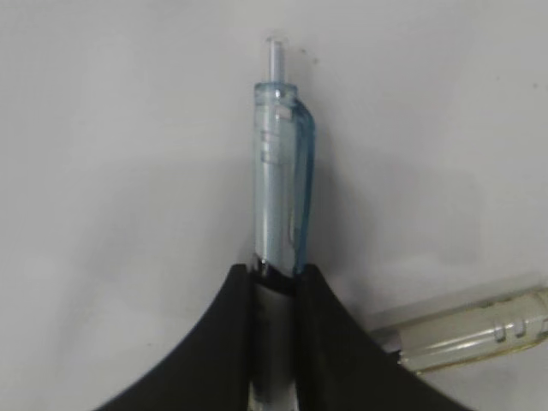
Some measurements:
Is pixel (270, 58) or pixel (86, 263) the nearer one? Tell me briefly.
That would be pixel (270, 58).
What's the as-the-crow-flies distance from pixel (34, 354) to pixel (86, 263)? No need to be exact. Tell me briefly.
Straight line: 0.04 metres.
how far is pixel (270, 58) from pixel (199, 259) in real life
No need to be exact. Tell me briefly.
0.06 metres
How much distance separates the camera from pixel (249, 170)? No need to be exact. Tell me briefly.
The depth is 0.12 metres.
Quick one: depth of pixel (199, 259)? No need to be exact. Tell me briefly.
Close to 0.12 metres.
